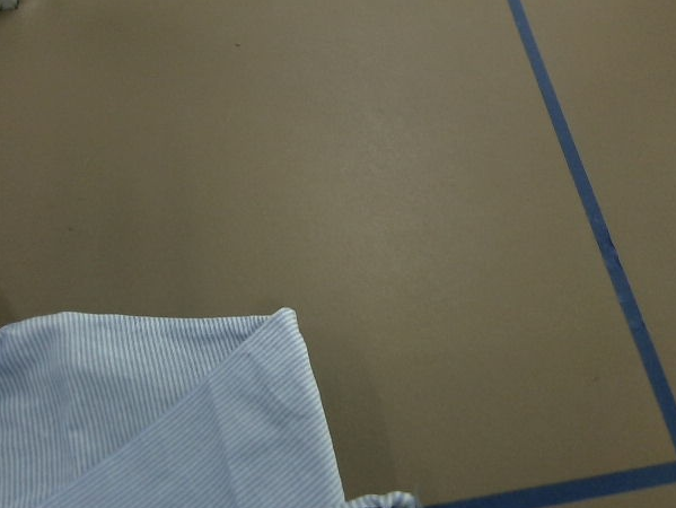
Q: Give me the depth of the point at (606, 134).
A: 0.353 m.
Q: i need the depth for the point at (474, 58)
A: 0.379 m.
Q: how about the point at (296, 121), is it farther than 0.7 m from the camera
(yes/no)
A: No.
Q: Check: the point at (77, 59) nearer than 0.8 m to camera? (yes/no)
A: Yes.
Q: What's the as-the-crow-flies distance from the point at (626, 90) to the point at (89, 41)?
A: 0.387 m.
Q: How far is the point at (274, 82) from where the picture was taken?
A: 0.366 m.
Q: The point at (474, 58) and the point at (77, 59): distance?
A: 0.284 m.
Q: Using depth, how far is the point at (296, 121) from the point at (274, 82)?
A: 0.037 m.
